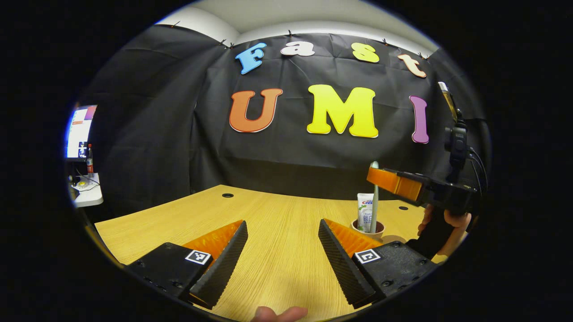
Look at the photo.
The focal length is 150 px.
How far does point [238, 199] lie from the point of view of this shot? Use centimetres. 53.5 centimetres.
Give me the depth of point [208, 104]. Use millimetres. 653 millimetres.
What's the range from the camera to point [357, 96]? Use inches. 22.2 inches.
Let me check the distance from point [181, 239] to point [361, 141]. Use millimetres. 751 millimetres.
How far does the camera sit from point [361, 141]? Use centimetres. 58.1 centimetres.
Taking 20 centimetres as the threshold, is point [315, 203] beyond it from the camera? Yes.
